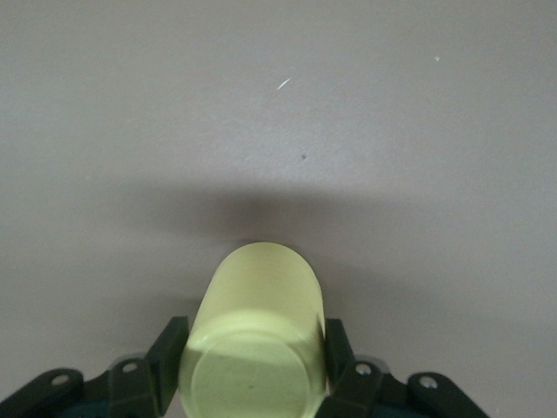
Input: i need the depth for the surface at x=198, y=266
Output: It's 21.3 cm away.
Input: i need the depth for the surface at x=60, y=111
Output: It's 20.7 cm away.
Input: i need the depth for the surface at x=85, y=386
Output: It's 11.2 cm away.
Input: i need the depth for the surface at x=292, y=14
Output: It's 20.1 cm away.
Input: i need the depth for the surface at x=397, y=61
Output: It's 20.2 cm away.
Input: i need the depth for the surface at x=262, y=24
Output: It's 20.2 cm away.
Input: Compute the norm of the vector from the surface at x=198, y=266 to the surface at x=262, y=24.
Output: Just about 15.0 cm.
